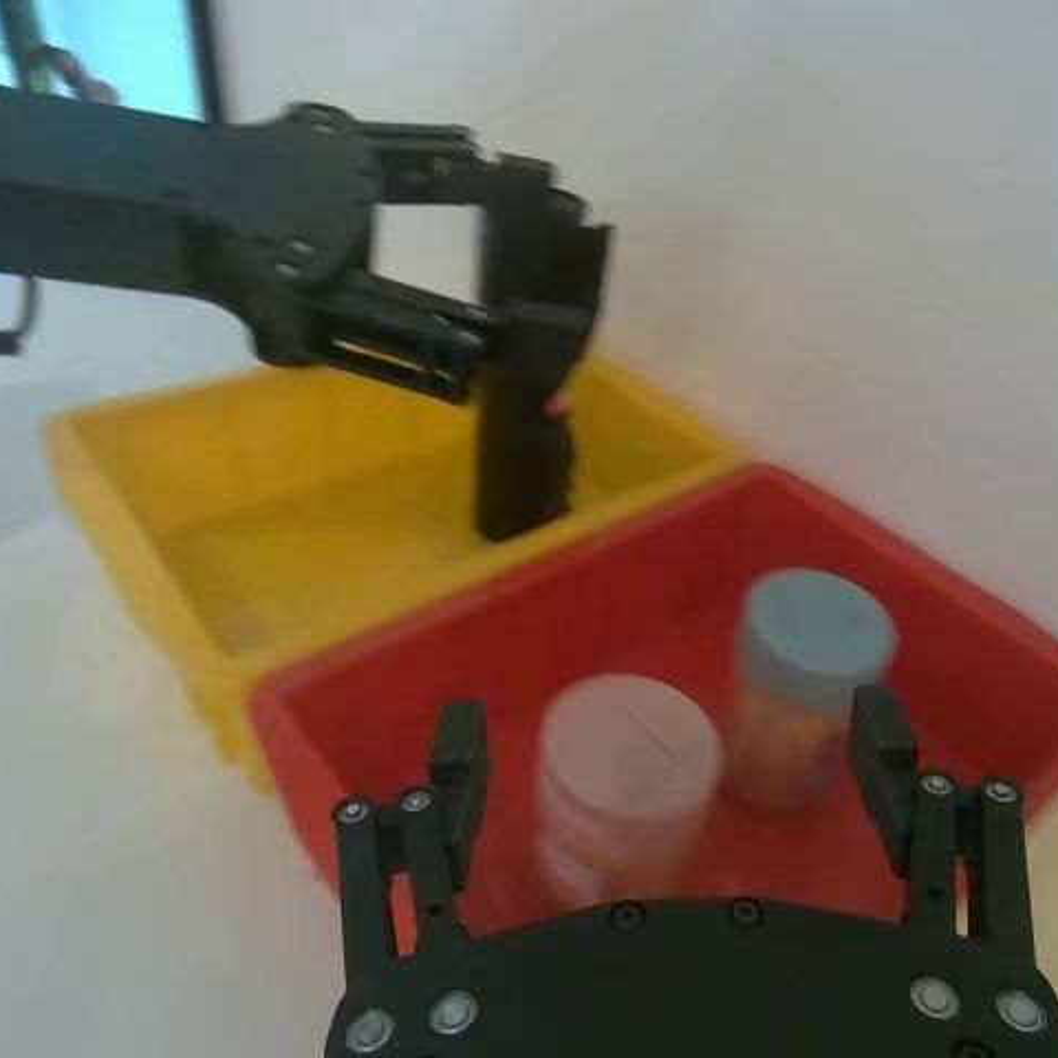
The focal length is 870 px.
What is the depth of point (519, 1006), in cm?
10.1
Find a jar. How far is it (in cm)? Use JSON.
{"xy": [816, 638], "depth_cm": 28.6}
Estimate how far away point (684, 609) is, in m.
0.397
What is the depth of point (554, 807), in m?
0.237
